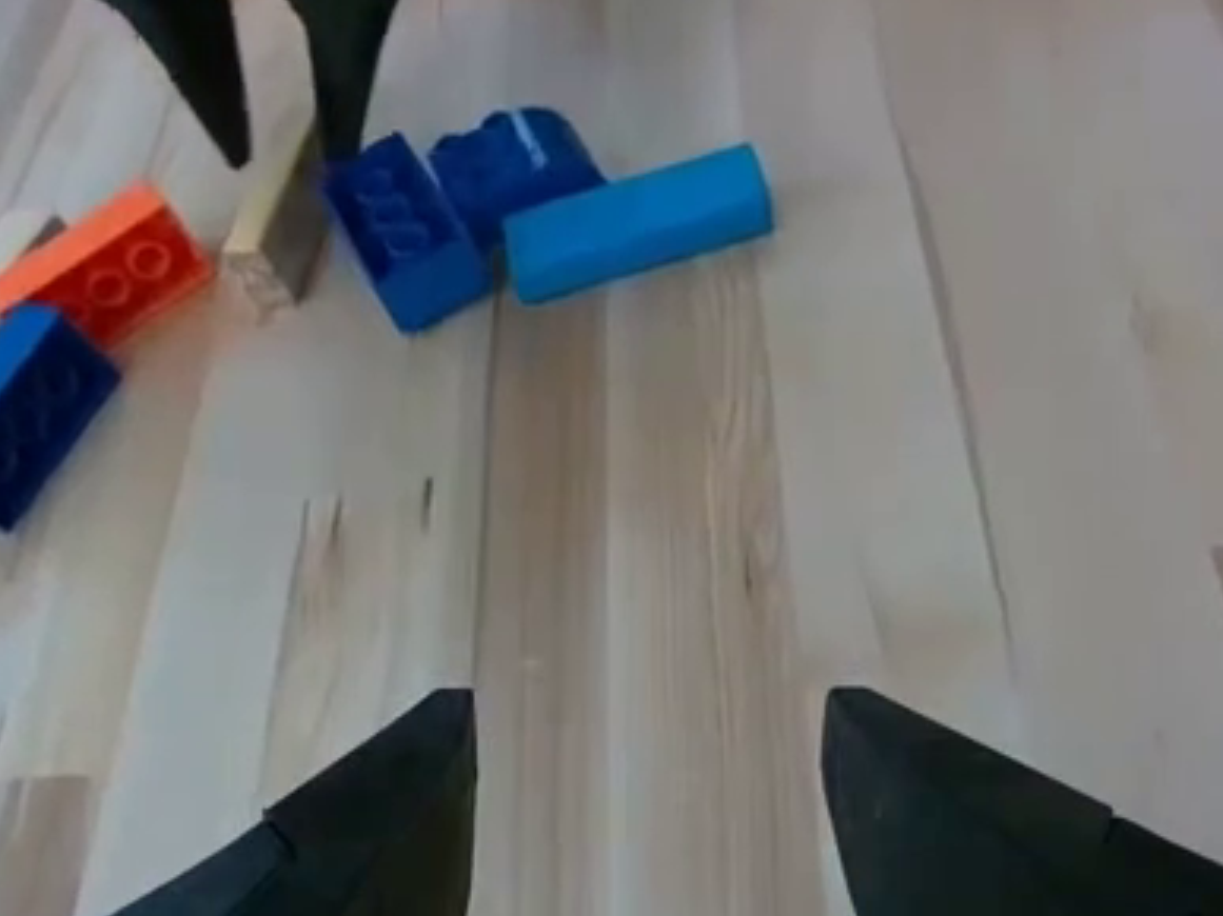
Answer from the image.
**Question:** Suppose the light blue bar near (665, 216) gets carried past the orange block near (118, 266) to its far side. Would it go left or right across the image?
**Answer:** left

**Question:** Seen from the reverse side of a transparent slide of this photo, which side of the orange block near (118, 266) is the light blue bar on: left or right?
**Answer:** left

